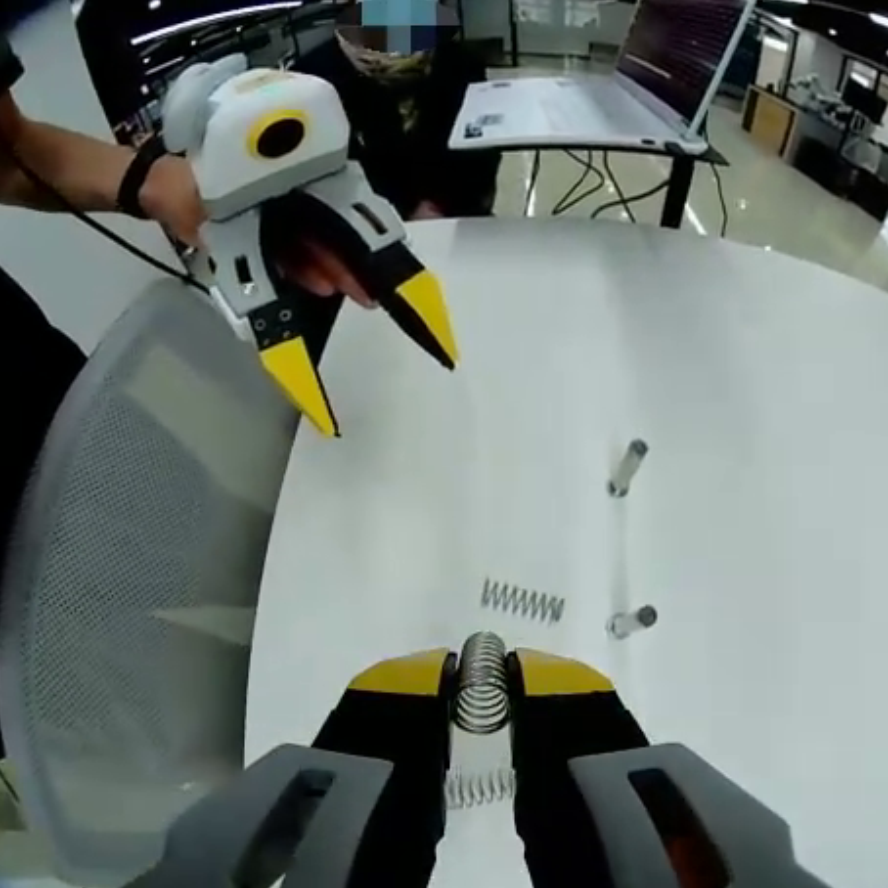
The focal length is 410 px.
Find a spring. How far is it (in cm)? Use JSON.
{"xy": [503, 597], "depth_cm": 25.4}
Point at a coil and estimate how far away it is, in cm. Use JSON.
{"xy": [468, 789], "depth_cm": 20.0}
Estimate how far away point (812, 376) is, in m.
0.316
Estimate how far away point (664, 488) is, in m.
0.279
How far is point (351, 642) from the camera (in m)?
0.248
